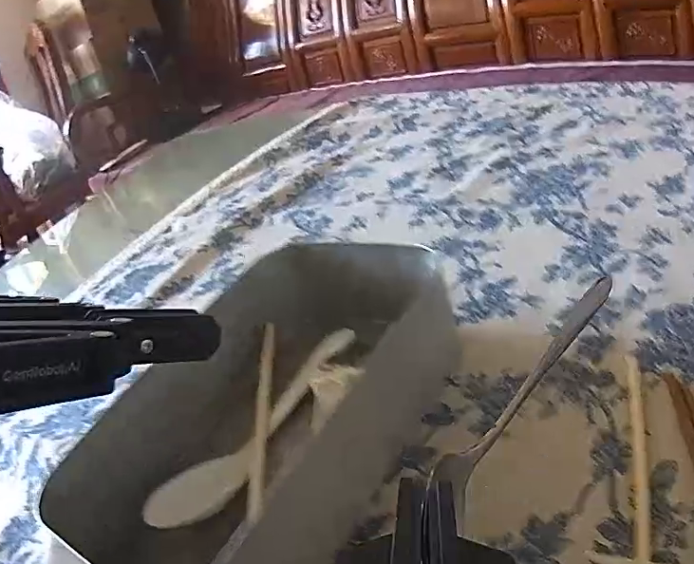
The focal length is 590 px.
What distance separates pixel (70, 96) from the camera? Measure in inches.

72.0 in

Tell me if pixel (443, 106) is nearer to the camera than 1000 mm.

yep

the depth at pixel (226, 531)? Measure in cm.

24.0 cm

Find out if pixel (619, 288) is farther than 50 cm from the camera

nope

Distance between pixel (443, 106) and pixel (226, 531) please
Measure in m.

0.591 m

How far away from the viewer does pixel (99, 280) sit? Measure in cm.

57.2 cm

